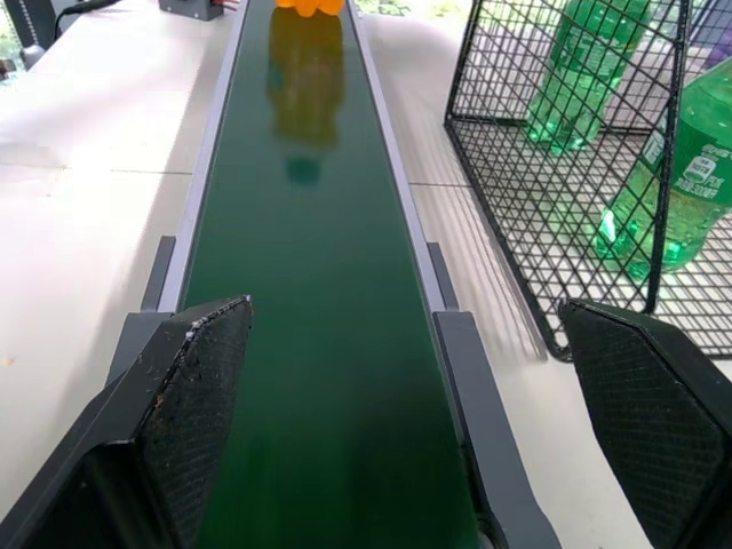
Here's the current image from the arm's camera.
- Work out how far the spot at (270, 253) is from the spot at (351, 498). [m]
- 0.10m
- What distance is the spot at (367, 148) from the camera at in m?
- 0.24m
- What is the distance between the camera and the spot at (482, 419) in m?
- 0.13m
